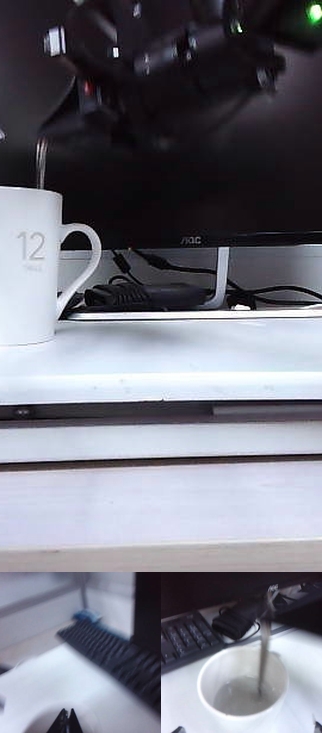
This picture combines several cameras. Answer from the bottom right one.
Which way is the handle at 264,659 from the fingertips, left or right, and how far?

right 7 mm

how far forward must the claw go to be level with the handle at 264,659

~97 mm

